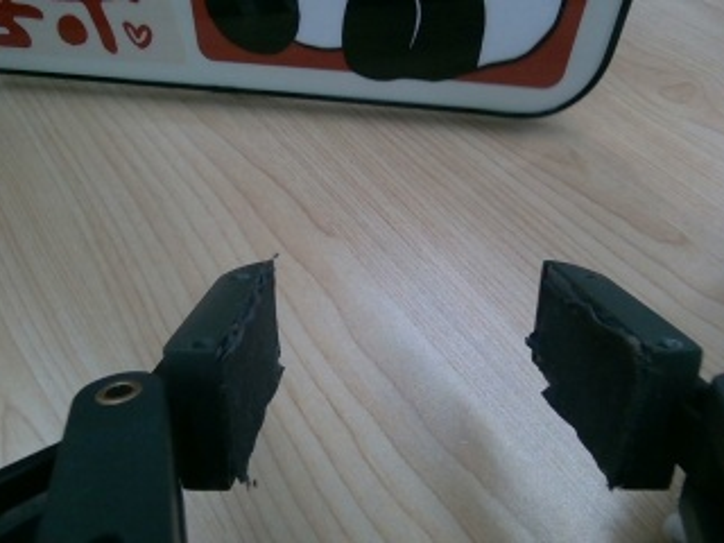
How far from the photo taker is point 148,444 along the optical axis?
0.184 ft

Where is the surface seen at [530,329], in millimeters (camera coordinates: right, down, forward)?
(57, 19, 164)

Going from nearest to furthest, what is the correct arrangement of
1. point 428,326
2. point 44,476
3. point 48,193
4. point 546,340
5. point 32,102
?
point 44,476 → point 546,340 → point 428,326 → point 48,193 → point 32,102

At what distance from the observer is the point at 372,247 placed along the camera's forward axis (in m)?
0.184

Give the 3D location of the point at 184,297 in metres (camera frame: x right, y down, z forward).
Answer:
(-0.066, 0.010, 0.183)

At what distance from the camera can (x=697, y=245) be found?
0.560ft

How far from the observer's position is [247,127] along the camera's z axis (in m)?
0.218

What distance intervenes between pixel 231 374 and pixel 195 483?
1.7 centimetres

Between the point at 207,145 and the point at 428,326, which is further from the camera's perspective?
the point at 207,145

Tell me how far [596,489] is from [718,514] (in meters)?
0.088

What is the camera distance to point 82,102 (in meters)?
0.237

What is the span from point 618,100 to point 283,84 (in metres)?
0.140

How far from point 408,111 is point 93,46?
0.440 feet

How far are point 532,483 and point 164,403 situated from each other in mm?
119

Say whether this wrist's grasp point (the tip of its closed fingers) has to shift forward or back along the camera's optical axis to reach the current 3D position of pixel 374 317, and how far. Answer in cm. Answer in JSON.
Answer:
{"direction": "forward", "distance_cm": 5.9}

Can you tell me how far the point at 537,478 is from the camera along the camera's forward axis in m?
0.143

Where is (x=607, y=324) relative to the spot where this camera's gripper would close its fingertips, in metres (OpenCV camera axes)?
(0.027, -0.001, -0.039)

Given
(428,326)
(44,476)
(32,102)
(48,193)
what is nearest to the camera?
(44,476)

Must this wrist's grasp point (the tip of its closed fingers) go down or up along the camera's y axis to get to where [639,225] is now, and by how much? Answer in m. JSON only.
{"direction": "up", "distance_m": 0.025}

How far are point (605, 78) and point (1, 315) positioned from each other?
0.264m

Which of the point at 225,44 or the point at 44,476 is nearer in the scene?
the point at 44,476

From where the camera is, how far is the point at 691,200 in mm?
179

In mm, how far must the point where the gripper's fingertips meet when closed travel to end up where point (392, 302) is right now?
61

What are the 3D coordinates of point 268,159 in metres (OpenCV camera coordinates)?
(-0.040, -0.047, 0.209)

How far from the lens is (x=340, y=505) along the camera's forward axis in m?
0.146

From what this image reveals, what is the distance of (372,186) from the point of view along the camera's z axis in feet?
0.645

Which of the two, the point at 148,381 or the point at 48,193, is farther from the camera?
the point at 48,193
